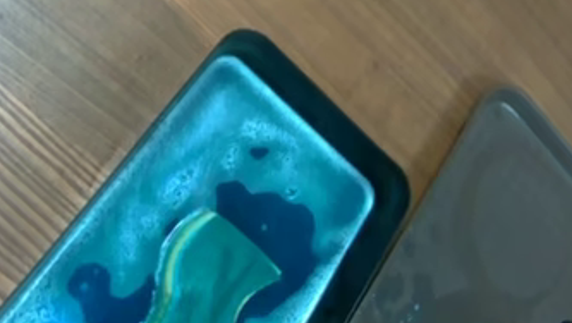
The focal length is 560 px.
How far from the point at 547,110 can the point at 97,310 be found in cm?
46.7

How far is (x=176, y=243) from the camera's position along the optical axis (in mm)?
368

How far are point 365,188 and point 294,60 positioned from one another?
114 mm

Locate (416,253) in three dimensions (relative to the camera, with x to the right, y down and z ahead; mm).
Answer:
(108, 76, 465)

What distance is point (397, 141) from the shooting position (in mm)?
471

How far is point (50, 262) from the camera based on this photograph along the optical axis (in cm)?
33.1

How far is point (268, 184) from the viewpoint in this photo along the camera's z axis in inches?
16.00

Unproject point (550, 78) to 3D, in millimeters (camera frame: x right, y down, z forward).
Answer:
(272, -86, 578)

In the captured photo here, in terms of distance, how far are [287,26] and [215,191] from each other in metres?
0.143

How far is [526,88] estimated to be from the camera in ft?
1.830

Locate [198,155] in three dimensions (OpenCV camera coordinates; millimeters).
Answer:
(-61, -4, 383)

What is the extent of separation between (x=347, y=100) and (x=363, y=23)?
71 millimetres

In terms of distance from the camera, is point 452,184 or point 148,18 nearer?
point 148,18

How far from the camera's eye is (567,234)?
1.826 ft

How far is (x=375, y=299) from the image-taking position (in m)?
0.439

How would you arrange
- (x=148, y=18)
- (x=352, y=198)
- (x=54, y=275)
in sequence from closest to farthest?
(x=54, y=275) → (x=148, y=18) → (x=352, y=198)

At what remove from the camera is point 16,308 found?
319 mm

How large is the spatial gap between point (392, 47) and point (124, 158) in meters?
0.250

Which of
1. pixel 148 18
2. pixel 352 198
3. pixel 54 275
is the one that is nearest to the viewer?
pixel 54 275

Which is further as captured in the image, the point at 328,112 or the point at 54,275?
the point at 328,112

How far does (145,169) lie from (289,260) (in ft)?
0.405

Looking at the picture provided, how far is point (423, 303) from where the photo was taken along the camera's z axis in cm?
46.1

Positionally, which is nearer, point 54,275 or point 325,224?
point 54,275
